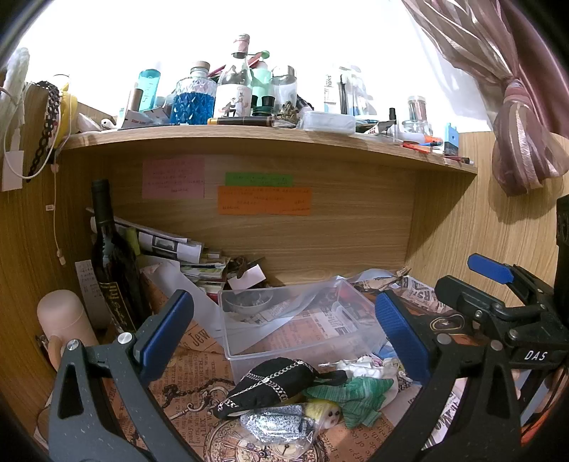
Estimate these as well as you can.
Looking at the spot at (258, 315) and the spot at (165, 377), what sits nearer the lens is the spot at (165, 377).
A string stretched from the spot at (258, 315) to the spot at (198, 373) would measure 6.9 in.
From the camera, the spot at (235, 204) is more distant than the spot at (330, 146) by 7.7 in.
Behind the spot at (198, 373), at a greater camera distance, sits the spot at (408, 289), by 11.3 in.
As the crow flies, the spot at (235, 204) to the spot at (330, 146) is 10.3 in.
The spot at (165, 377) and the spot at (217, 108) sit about 15.5 in from each other.
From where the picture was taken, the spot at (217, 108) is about 9.7 in away.
